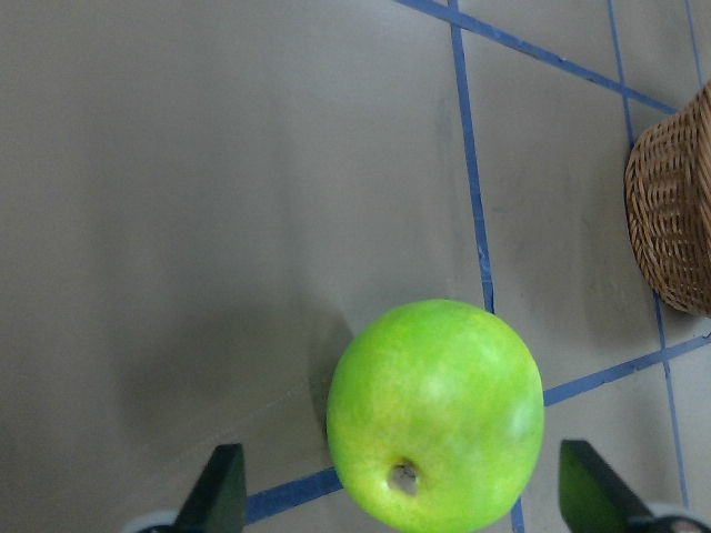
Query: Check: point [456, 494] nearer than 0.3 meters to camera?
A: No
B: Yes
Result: B
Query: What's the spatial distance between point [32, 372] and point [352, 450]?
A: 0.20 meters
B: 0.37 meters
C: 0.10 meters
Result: C
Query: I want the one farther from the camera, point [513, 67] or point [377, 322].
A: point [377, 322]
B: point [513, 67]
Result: B
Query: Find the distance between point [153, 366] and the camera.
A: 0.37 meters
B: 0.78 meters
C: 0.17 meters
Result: C
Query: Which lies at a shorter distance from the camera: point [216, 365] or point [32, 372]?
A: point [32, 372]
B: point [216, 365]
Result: A
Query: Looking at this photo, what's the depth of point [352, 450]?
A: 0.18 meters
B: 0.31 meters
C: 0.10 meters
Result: A
